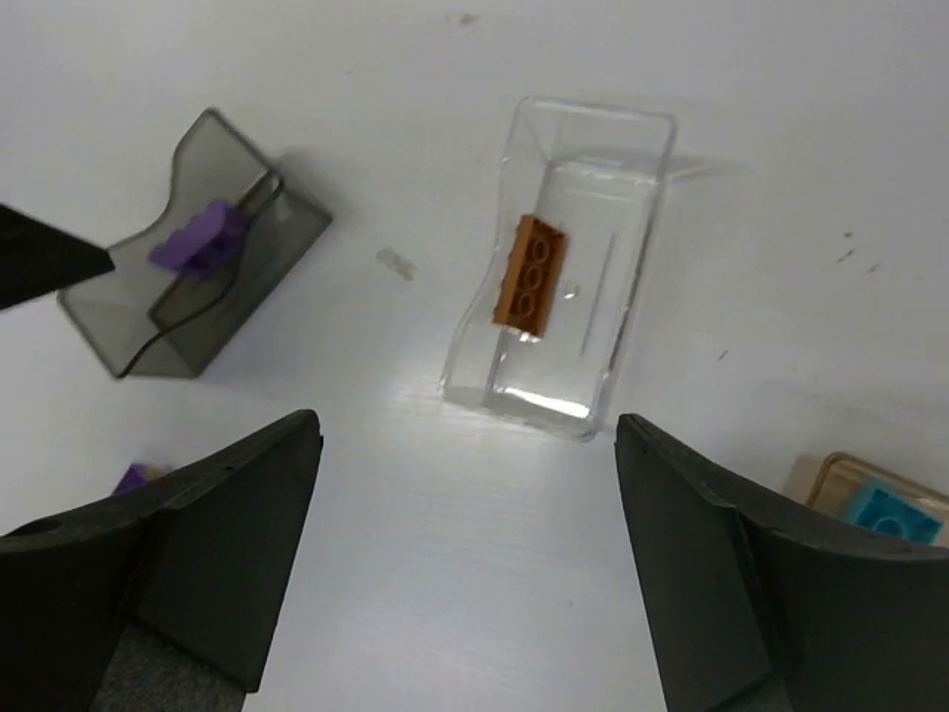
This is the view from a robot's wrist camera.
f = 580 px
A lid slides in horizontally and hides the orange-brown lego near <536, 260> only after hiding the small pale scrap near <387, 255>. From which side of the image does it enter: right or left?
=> left
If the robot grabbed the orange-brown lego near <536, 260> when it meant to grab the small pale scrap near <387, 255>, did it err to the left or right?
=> right
